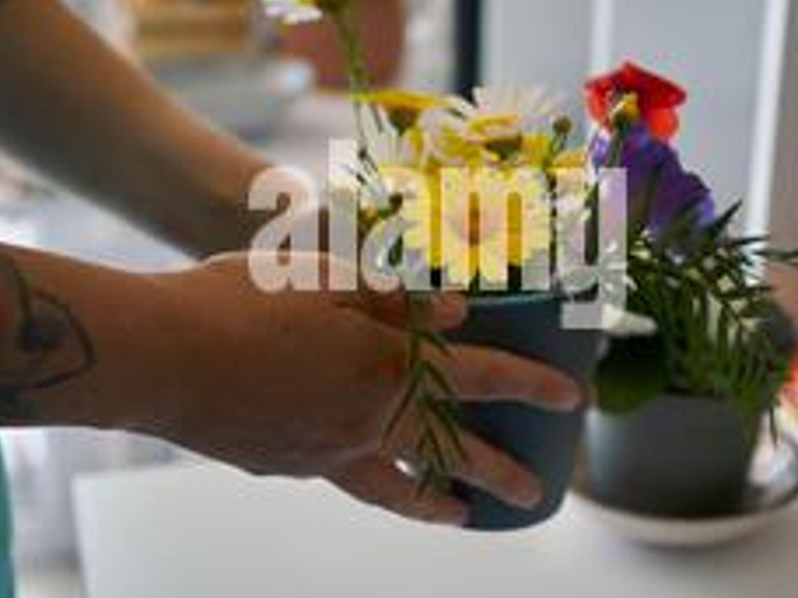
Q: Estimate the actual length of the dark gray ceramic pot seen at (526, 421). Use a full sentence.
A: From one end to the other, the dark gray ceramic pot seen at (526, 421) is roughly 0.1 m.
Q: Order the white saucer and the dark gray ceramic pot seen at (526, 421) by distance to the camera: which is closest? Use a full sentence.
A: Of the two, the white saucer and the dark gray ceramic pot seen at (526, 421), the one nearest the camera is the dark gray ceramic pot.
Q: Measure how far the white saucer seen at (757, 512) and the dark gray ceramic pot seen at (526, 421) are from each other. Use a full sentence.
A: The dark gray ceramic pot seen at (526, 421) lies at a distance from the white saucer seen at (757, 512) of about 0.3 m.
